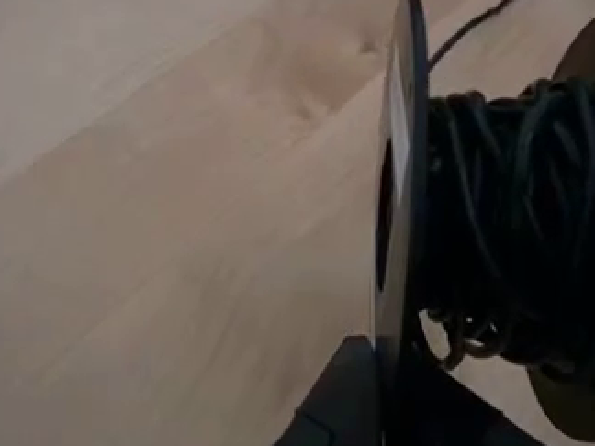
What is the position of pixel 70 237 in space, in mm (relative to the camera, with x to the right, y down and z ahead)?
(-54, 4, 146)

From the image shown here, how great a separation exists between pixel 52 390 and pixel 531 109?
109 millimetres

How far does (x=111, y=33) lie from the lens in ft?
0.596

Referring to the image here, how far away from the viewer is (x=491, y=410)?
0.074 m

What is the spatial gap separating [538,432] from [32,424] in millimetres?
115

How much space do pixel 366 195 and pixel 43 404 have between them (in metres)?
0.095

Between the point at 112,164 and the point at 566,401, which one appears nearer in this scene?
the point at 566,401

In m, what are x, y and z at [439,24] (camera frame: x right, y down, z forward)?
(0.049, -0.068, 0.206)

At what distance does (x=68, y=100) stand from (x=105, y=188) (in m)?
0.030

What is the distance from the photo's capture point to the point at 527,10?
0.217m

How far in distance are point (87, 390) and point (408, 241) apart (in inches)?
3.35

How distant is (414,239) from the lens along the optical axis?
7.8 cm

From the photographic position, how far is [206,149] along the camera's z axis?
6.50 inches

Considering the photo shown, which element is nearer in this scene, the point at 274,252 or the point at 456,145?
the point at 456,145

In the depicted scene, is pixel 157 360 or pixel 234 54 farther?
pixel 234 54

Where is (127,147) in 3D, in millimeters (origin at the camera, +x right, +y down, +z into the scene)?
(-45, -20, 162)

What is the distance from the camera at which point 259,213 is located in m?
0.157

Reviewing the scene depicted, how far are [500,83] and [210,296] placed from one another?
4.74 inches

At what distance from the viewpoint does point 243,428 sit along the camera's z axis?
128 mm

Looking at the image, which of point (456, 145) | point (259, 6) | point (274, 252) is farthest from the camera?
point (259, 6)

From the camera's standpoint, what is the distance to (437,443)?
0.067 metres

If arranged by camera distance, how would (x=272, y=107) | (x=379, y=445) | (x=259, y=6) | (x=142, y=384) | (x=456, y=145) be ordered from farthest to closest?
1. (x=259, y=6)
2. (x=272, y=107)
3. (x=142, y=384)
4. (x=456, y=145)
5. (x=379, y=445)

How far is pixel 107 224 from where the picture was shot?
14.9 centimetres
